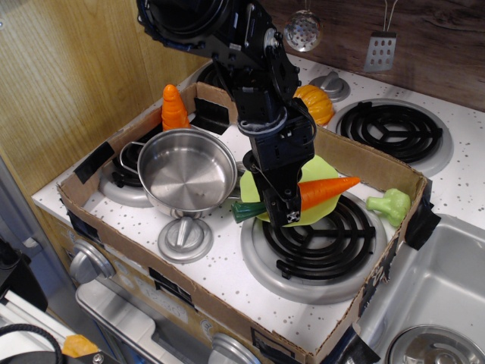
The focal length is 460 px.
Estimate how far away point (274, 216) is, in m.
0.388
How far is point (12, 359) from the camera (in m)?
0.276
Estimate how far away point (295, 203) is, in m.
0.384
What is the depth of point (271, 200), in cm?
37.3
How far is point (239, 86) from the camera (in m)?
0.328
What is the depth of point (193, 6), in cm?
22.9
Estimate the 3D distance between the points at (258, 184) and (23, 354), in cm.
23.4
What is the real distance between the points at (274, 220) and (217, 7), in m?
0.205
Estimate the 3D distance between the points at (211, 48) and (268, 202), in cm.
14.7
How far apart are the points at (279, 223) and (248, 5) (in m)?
0.190
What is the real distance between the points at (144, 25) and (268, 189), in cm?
21.6
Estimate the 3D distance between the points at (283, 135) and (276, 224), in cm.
8.5
